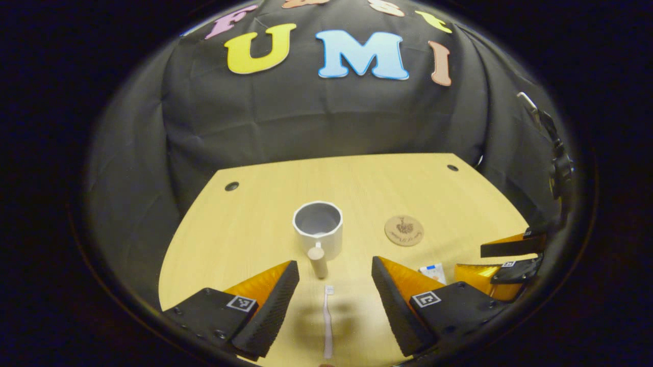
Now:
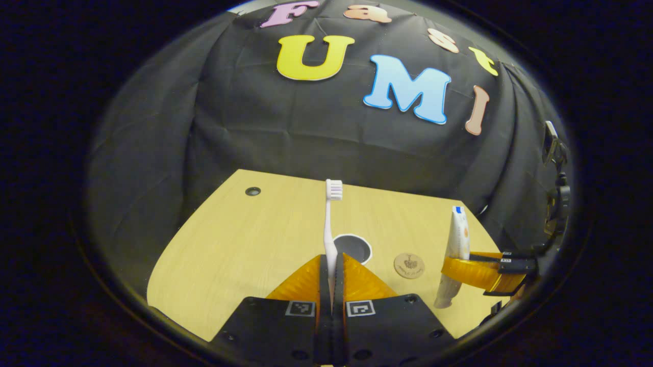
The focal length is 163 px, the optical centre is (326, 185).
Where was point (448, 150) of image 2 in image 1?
[423, 102]
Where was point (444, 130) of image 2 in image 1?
[410, 84]
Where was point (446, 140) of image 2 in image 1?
[415, 94]
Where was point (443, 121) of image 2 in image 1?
[405, 76]
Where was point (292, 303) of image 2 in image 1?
on the gripper
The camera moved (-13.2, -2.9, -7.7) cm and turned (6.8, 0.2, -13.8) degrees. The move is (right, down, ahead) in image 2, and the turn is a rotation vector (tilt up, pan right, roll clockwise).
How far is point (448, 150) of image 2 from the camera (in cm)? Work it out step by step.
Match in image 1: (423, 102)
Lens distortion: too large to triangulate
Depth ≈ 65.8 cm
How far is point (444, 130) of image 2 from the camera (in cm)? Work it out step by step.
Match in image 1: (410, 84)
Lens distortion: too large to triangulate
Depth ≈ 60.7 cm
